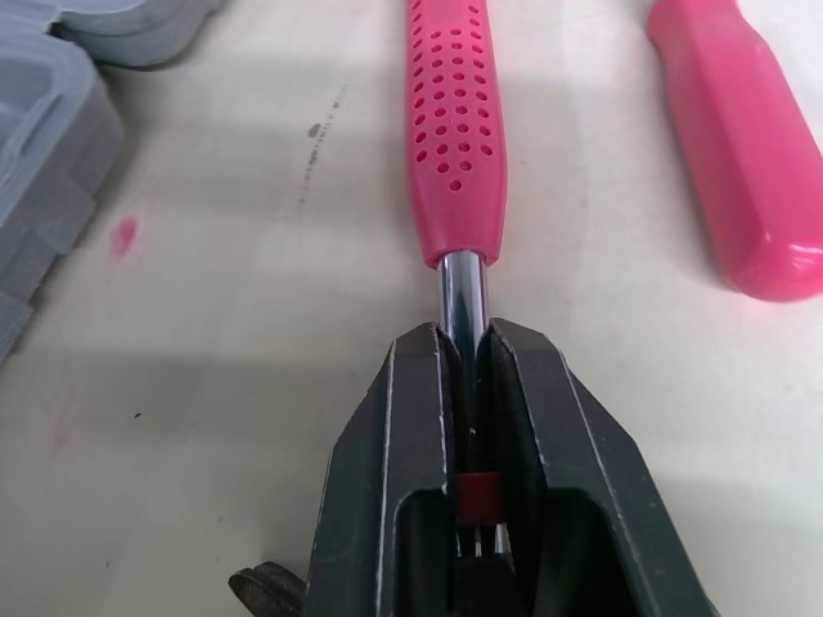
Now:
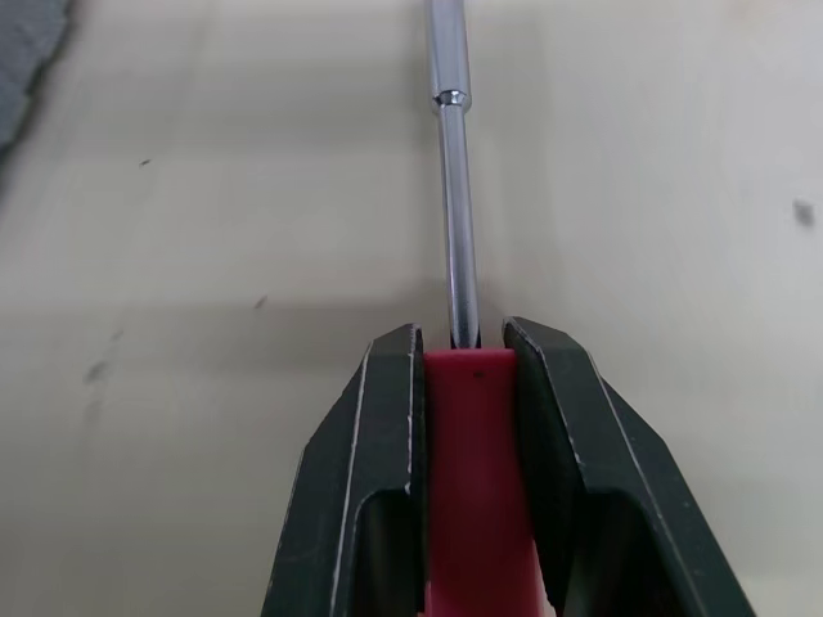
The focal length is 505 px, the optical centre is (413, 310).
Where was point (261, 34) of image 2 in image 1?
out of view
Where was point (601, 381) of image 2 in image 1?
on the gripper
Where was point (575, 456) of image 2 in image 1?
on the gripper
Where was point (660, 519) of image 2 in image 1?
on the gripper
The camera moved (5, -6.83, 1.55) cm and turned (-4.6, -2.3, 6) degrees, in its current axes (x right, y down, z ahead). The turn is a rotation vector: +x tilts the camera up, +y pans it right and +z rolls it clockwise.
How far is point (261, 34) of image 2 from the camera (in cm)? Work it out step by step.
Same point in image 1: out of view, so can't triangulate
Depth ≈ 12.2 cm
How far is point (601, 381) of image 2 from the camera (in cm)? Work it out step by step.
Same point in image 1: it moves with the camera, so can't triangulate
Depth ≈ 7.1 cm
